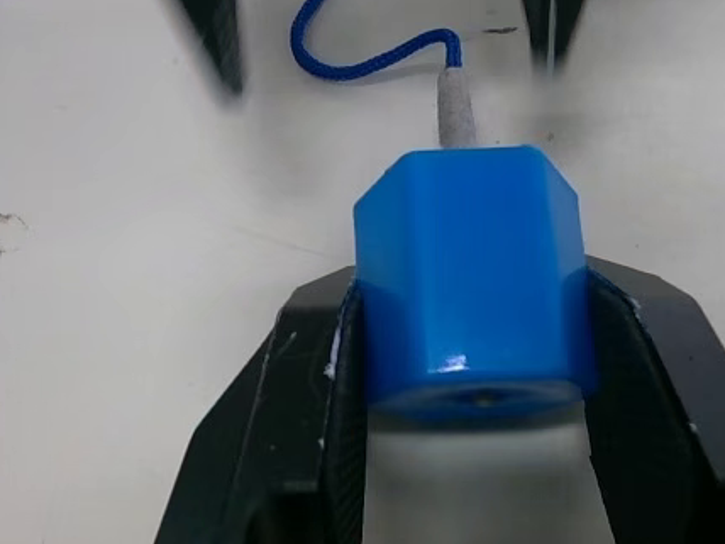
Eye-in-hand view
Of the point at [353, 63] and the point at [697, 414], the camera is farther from the point at [353, 63].
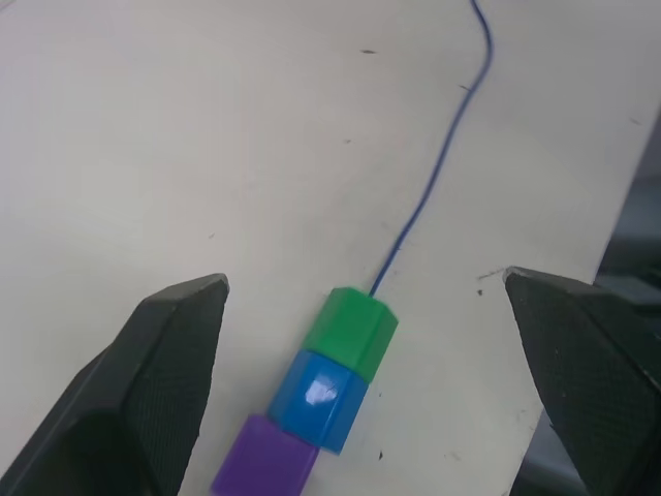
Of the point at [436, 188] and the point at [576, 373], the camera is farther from the point at [436, 188].
